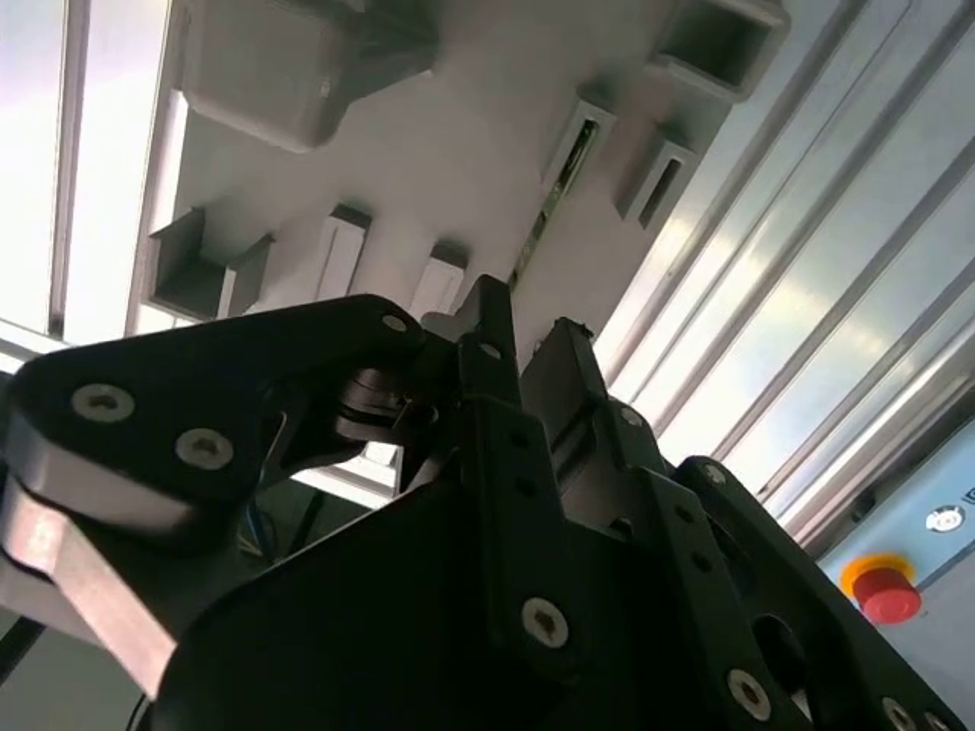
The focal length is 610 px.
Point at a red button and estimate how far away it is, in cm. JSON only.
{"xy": [888, 600], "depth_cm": 30.6}
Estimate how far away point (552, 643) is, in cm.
6.3
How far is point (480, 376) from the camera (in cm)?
11.0
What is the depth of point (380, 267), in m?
0.282
